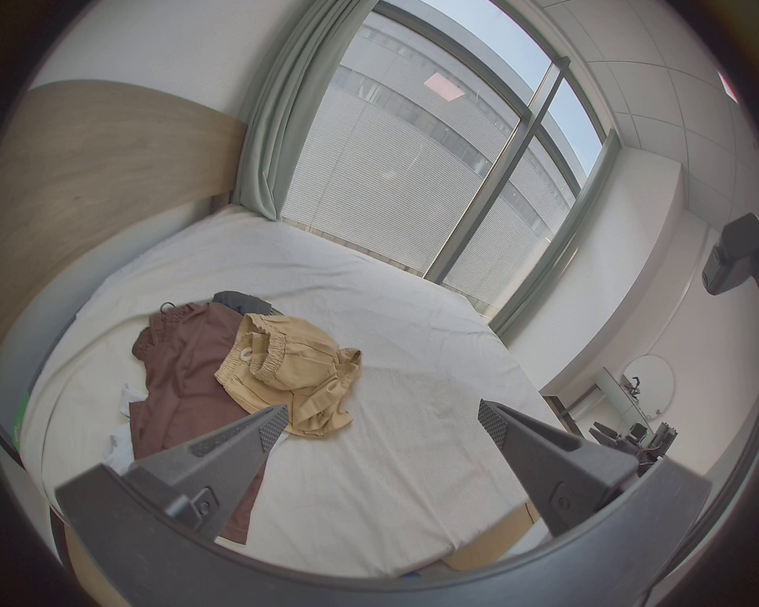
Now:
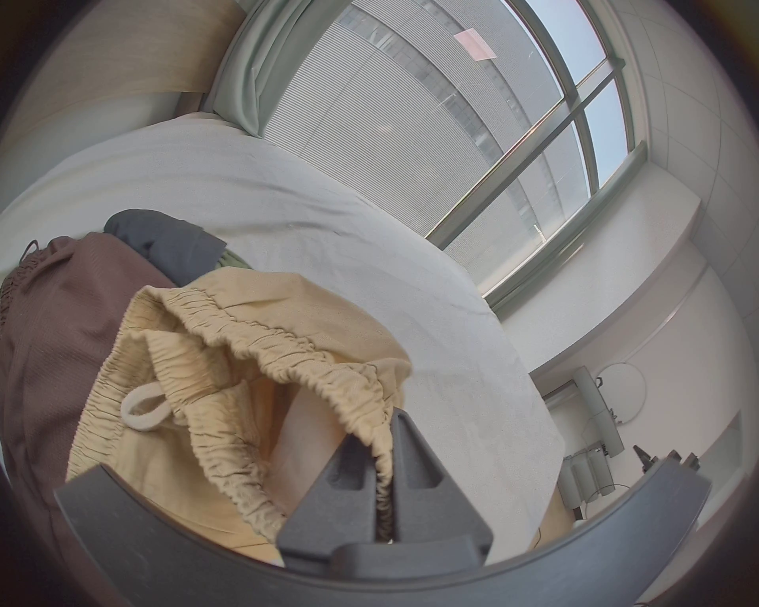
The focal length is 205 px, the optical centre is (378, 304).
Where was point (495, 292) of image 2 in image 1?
[501, 312]
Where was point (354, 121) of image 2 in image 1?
[345, 195]
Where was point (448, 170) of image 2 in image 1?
[429, 217]
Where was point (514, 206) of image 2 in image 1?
[498, 231]
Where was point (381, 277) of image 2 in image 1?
[366, 314]
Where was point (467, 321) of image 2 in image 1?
[448, 339]
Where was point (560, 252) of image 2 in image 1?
[555, 262]
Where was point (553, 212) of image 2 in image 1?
[539, 226]
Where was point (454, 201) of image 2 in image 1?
[442, 240]
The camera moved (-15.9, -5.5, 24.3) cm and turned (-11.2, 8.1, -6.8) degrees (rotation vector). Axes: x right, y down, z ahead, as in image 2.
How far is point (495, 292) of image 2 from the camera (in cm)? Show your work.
Same point in image 1: (501, 312)
Lens distortion: too large to triangulate
Depth ≈ 188.0 cm
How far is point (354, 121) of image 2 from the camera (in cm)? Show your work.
Same point in image 1: (345, 195)
Lens distortion: too large to triangulate
Depth ≈ 82.7 cm
